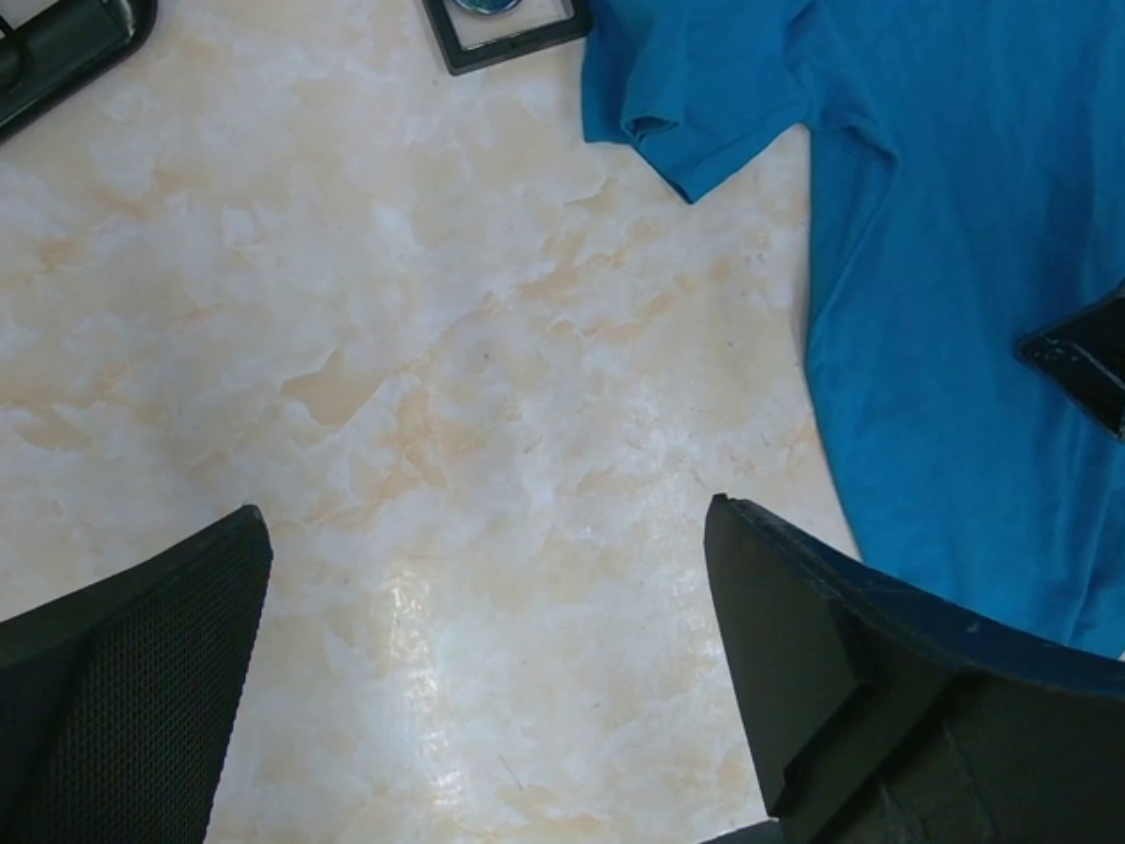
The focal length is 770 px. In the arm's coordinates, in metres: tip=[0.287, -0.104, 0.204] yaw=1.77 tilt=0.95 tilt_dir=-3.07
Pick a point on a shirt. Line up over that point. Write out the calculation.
Shirt: pixel (954, 262)
Where the gripper would land: (420, 495)
Gap right in the image ~ 0.268 m
Gap up in the image ~ 0.117 m
Image right, in the arm's axes = (cos(yaw), sin(yaw)) = (cos(1.77), sin(1.77)) = (-0.198, 0.980)
Image up, in the arm's axes = (-sin(yaw), cos(yaw)) = (-0.980, -0.198)
Move = gap right * image right + gap up * image up = 0.268 * (-0.198, 0.980) + 0.117 * (-0.980, -0.198) = (-0.168, 0.239) m
Goal = tip + move = (0.287, -0.104) + (-0.168, 0.239) = (0.119, 0.135) m
Length of the move = sqrt((-0.168)**2 + 0.239**2) = 0.292 m
Lined up before moving (within 0.02 m)? 0.292 >= 0.02, so no
